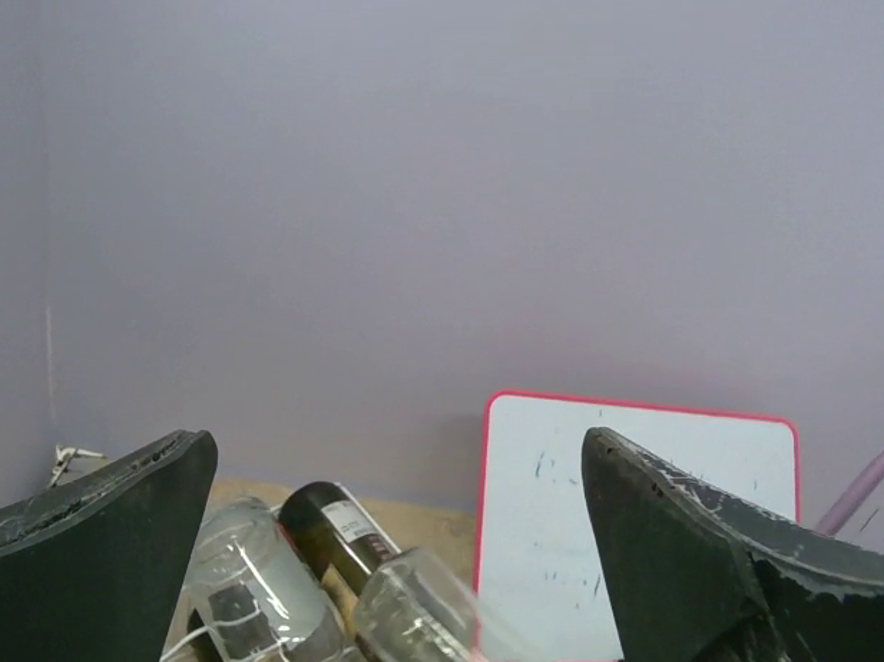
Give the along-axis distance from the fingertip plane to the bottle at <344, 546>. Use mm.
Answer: approximately 151 mm
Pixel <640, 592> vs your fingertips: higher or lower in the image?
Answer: lower
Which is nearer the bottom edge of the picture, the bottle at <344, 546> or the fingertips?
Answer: the bottle at <344, 546>
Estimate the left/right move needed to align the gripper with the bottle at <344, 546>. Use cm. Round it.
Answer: left: 7 cm
